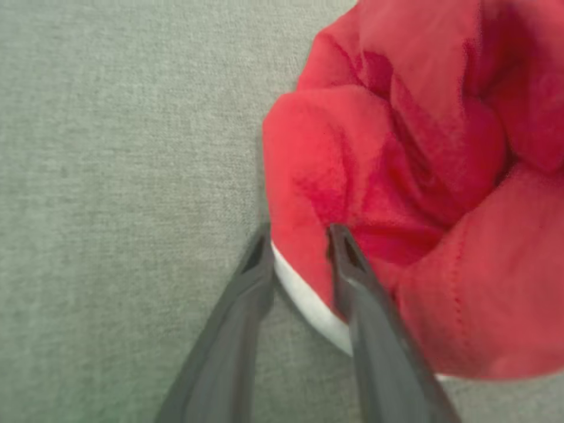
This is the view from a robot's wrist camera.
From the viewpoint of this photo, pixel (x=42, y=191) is 8 cm away.
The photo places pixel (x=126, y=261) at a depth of 8 cm.
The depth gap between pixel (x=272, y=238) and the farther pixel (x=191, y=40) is 3 cm.
